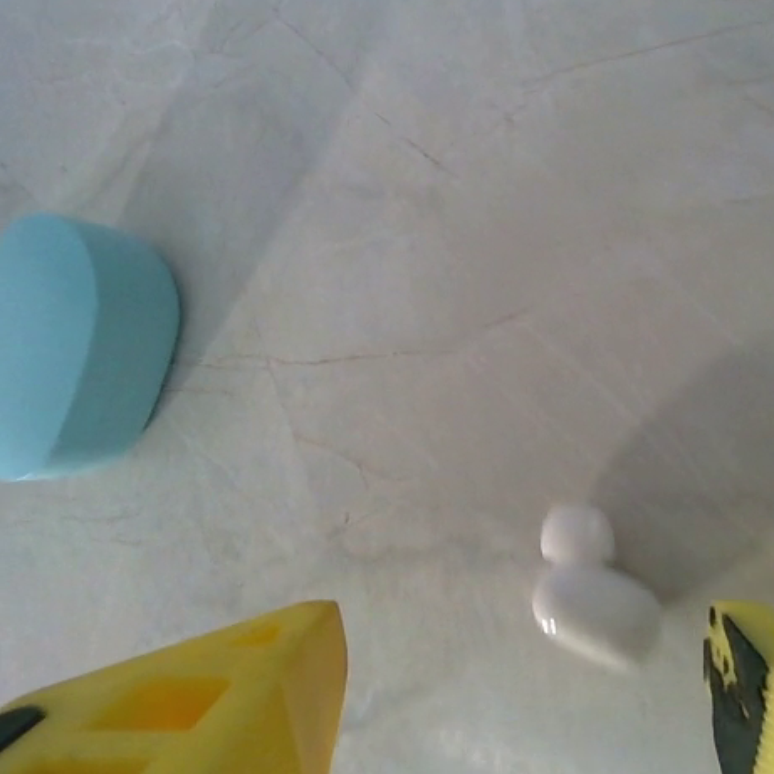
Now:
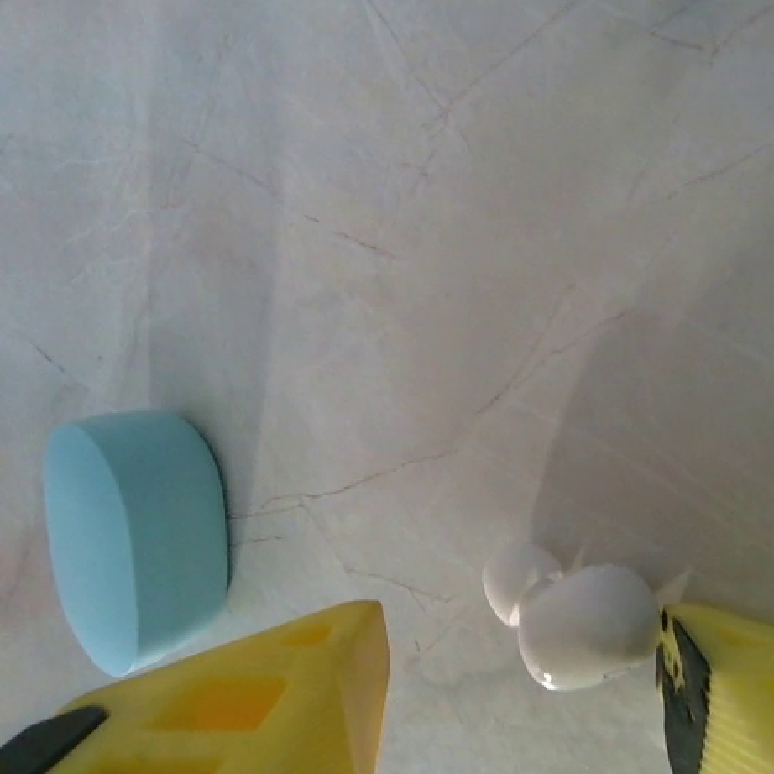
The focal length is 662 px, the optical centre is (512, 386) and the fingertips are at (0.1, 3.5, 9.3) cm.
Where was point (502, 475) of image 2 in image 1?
[491, 384]
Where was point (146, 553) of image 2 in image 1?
[97, 364]
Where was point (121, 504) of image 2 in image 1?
[92, 309]
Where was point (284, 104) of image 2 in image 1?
[391, 12]
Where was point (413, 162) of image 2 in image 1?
[502, 106]
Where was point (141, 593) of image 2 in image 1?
[76, 401]
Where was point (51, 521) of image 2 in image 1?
out of view
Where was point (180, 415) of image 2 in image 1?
[156, 250]
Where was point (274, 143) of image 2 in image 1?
[367, 41]
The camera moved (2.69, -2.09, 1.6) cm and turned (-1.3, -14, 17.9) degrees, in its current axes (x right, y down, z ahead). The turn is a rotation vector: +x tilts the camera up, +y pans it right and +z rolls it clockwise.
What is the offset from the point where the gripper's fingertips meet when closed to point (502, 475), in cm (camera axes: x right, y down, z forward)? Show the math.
Same point in image 1: (491, 384)
Lens distortion: small
Without the rotation = (491, 384) rotated by (1.3, 14, -17.9) degrees = (650, 350)
Parallax in x = 650 - 502 = 148 px
Pixels from centre = 650 - 512 = 138 px
Depth = (focal length * move right - pixels from centre * move ahead) / parallax = (662 * 2.69 - 138 * 1.6) / 148 = (1780.78 - 220.8) / 148 = 1559.98 / 148 = 10.5 cm
Right of the camera = (x - centre x) * depth / focal length = (502 - 512) * 10.5 / 662 = -0.2 cm
Down from the camera = (y - centre y) * depth / focal length = (475 - 386) * 10.5 / 662 = 1.4 cm
From the fingertips = (right, down, depth) - fingertips = (-0.2, 1.4, 10.5) - (0.1, 3.5, 9.3) = (-0.3, -2.1, 1.2) cm
Is that point where the fingertips would close? no
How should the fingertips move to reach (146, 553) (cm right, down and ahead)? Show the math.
Same point in image 1: (97, 364)
Lens distortion: small
Without the rotation = (97, 364) rotated by (1.3, 14, -17.9) degrees = (303, 444)
Parallax in x = 303 - 146 = 157 px
Pixels from centre = 303 - 512 = -209 px
Depth = (focal length * move right - pixels from centre * move ahead) / parallax = (662 * 2.69 - (-209) * 1.6) / 157 = (1780.78 - (-334.4)) / 157 = 2115.18 / 157 = 13.5 cm
Right of the camera = (x - centre x) * depth / focal length = (146 - 512) * 13.5 / 662 = -7.5 cm
Down from the camera = (y - centre y) * depth / focal length = (553 - 386) * 13.5 / 662 = 3.4 cm
From the fingertips = (right, down, depth) - fingertips = (-7.5, 3.4, 13.5) - (0.1, 3.5, 9.3) = (-7.6, -0.1, 4.2) cm
Is that point where the fingertips would close? no
